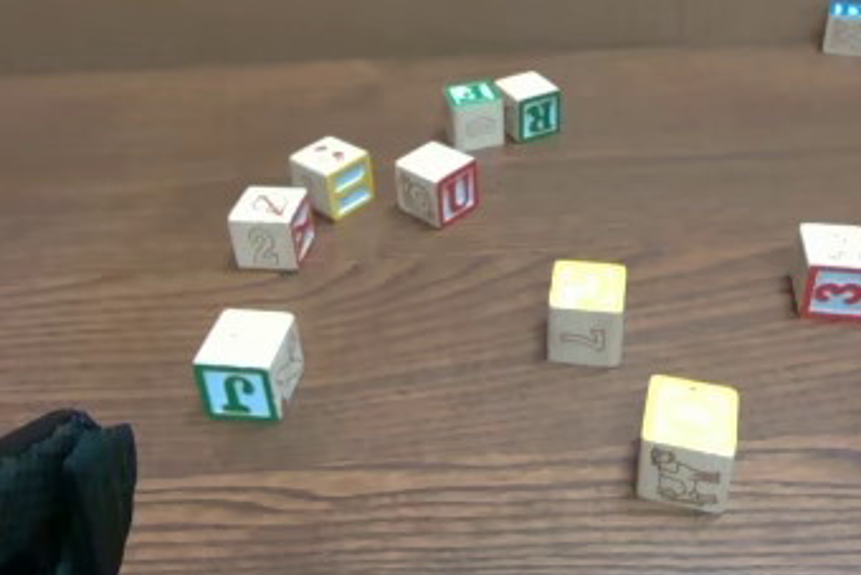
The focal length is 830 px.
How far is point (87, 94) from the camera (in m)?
0.578
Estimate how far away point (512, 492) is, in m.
0.286
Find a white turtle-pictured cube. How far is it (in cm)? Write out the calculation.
Position in the image: (272, 219)
Opposite edges: (228, 225), (314, 230)
Span in the image = √((314 − 228)² + (230 − 225)²) = 86 px
Physical span ≈ 4.0 cm
Distance from the camera = focal length × physical span ÷ span in the image = 830 × 4.0 ÷ 86 = 38.6 cm
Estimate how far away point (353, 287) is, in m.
0.385
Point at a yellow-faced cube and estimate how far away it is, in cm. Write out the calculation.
Position in the image: (588, 282)
Opposite edges: (583, 363), (589, 264)
Span in the image = √((589 − 583)² + (363 − 264)²) = 99 px
Physical span ≈ 4.0 cm
Distance from the camera = focal length × physical span ÷ span in the image = 830 × 4.0 ÷ 99 = 33.5 cm
